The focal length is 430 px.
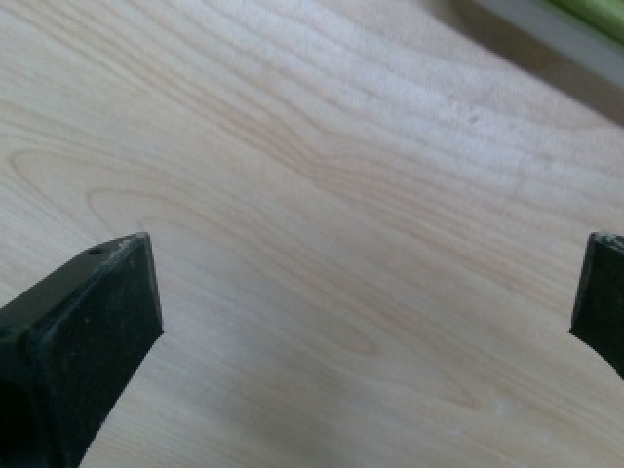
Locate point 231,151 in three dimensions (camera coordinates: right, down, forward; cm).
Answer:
(-2.9, -3.0, 15.7)

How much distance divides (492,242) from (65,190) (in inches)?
6.33

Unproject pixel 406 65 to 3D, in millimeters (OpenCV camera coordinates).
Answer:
(33, -59, 147)

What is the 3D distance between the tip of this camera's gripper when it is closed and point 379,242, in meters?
0.048

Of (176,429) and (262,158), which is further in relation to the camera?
(176,429)

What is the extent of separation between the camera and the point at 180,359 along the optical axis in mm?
174

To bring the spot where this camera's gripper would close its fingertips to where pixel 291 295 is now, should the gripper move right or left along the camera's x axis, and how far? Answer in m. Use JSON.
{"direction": "left", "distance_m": 0.025}

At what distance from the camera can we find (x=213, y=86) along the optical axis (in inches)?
6.04

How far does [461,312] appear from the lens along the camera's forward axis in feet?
0.540

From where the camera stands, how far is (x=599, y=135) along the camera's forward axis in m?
0.145

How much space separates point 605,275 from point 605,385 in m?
0.132

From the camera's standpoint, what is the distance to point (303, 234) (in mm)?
160

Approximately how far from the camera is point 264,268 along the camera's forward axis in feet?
0.539

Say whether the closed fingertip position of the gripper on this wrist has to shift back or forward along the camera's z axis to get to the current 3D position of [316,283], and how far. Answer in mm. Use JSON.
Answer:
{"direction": "forward", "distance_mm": 53}

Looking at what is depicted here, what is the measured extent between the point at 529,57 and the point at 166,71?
0.128 m

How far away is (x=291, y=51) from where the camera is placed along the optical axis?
0.149 metres

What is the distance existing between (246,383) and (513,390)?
0.362ft

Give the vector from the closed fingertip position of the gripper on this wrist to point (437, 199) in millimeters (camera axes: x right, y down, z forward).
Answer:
(30, -19, 42)

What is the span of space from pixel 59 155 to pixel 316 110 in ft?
0.316

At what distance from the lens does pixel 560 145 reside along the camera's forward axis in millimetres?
147

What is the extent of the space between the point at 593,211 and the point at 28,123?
21.0 cm

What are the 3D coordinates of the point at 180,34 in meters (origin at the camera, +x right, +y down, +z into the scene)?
(-0.046, -0.070, 0.151)

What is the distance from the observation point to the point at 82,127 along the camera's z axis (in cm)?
16.0

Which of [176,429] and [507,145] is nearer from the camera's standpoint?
[507,145]
